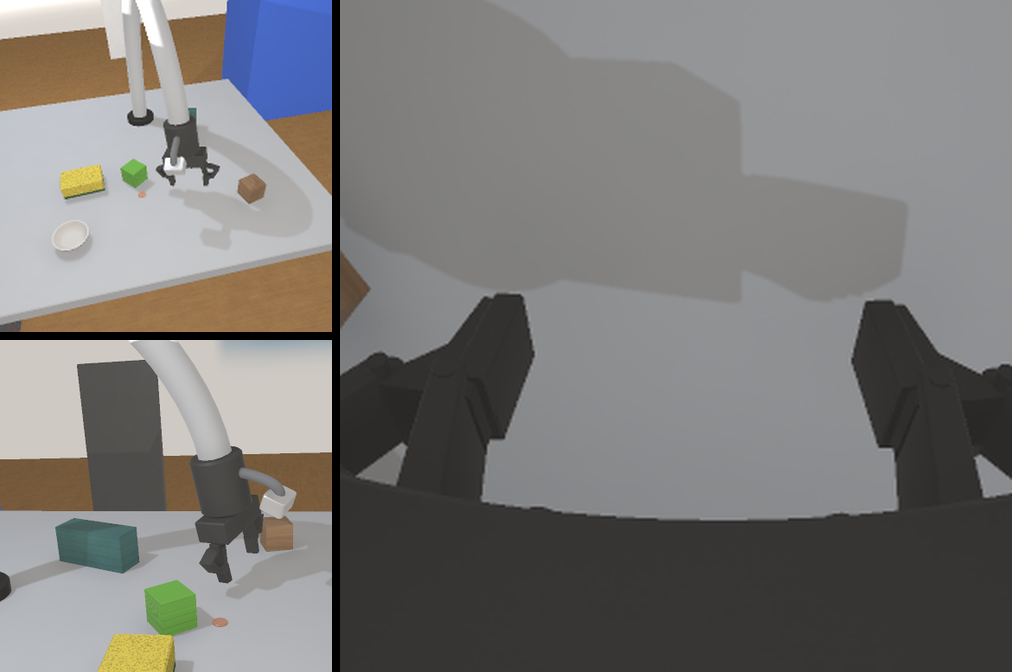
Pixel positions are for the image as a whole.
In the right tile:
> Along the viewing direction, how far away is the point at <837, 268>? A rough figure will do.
about 5 inches
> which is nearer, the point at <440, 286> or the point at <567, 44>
the point at <567, 44>
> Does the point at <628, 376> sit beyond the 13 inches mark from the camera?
nope
